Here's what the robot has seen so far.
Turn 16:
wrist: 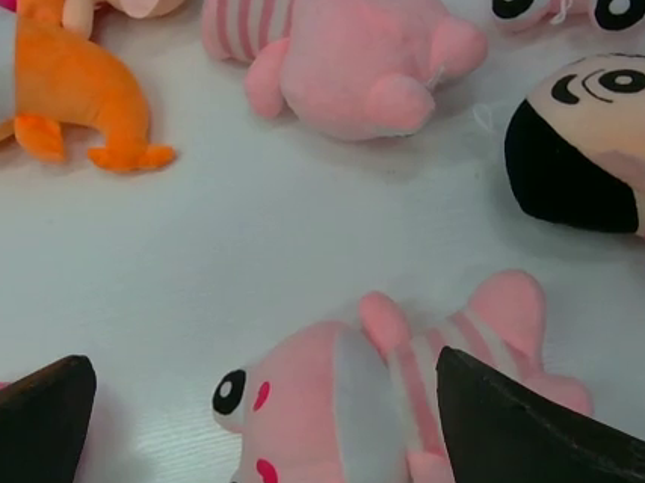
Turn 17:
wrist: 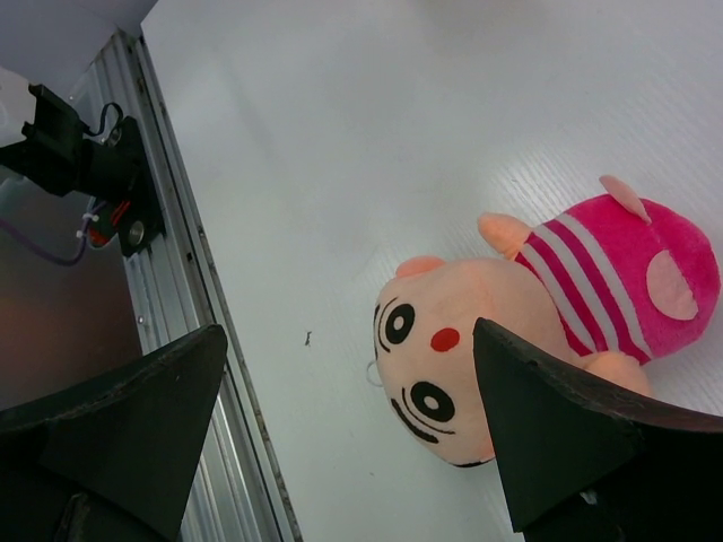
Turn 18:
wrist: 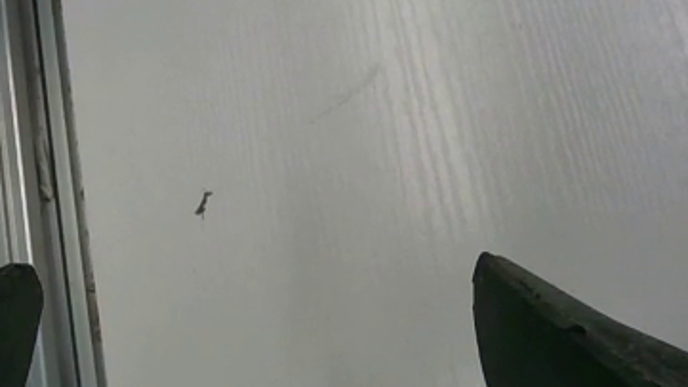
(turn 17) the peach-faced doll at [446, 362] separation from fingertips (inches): 3
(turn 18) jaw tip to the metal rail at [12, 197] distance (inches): 11
